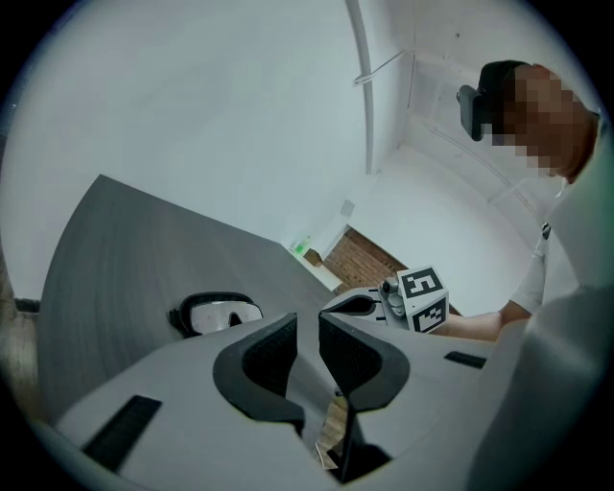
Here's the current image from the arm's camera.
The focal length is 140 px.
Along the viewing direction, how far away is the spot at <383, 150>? about 145.4 centimetres
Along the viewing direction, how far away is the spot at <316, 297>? about 75.7 centimetres
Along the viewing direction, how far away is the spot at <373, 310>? about 20.5 centimetres
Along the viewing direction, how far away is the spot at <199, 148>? about 40.9 centimetres
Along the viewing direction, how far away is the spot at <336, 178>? about 127.2 centimetres
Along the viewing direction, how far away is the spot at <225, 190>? about 61.5 centimetres
